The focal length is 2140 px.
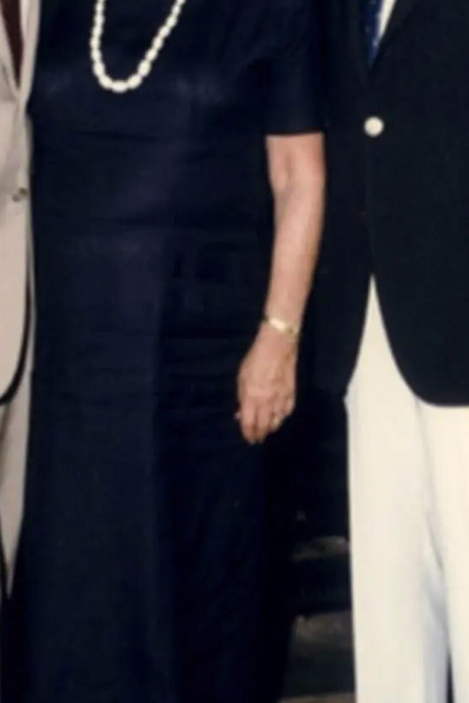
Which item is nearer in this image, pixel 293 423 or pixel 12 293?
pixel 12 293

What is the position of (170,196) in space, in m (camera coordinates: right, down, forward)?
(-0.08, -0.20, 2.71)

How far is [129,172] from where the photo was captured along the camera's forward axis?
2701mm

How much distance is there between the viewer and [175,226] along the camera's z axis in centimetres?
272

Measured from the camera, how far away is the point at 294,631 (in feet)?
13.1

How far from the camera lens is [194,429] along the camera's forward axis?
2795 mm

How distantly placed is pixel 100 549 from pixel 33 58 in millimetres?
647

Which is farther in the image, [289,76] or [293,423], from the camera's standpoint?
[293,423]

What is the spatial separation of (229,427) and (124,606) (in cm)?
27

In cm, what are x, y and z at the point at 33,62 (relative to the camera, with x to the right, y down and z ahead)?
(-25, -36, 268)

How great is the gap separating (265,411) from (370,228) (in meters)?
0.28

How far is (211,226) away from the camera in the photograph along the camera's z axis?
2739mm

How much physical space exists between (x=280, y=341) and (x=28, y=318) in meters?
0.33

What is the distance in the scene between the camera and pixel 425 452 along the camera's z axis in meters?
2.87

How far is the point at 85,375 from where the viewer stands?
2764 millimetres

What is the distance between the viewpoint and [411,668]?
3.03 meters

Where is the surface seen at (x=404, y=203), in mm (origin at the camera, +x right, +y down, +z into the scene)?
(220, -192, 2771)

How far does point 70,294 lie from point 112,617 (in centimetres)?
44

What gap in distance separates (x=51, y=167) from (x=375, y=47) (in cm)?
45

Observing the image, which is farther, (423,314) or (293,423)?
(293,423)

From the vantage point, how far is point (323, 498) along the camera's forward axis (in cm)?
406
